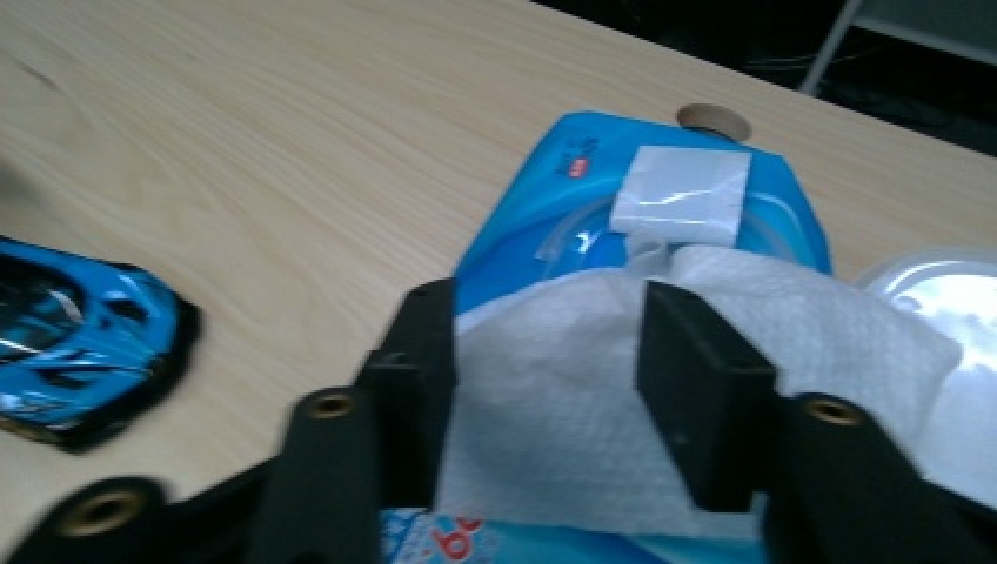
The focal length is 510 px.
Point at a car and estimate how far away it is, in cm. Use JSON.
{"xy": [71, 341], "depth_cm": 18.2}
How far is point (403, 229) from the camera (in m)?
0.258
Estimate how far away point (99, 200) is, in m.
0.263
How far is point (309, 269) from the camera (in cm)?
23.9
